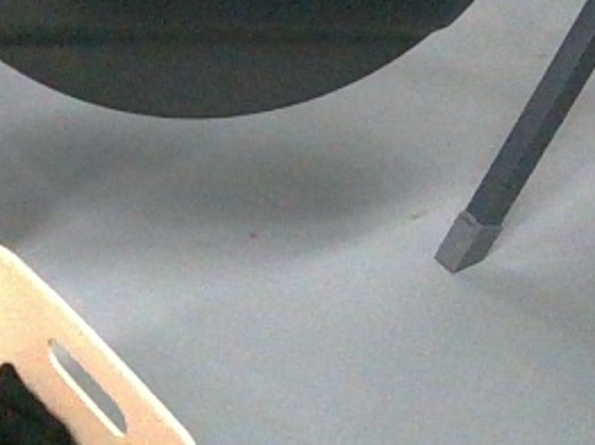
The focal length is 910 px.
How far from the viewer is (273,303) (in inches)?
34.60

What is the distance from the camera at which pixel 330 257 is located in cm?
94.3

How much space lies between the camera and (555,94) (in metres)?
0.934

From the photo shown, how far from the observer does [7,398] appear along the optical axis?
560mm
